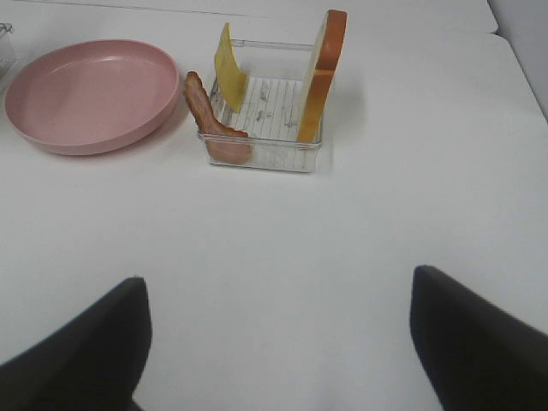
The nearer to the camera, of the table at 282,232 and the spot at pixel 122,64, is the table at 282,232.
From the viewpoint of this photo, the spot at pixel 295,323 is 36.5 centimetres away.
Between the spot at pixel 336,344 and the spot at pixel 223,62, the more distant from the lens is the spot at pixel 223,62.
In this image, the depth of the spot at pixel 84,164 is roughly 48.1 centimetres.
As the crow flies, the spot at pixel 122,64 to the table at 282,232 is 34.6 centimetres.
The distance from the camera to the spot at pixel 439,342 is 10.1 centimetres.
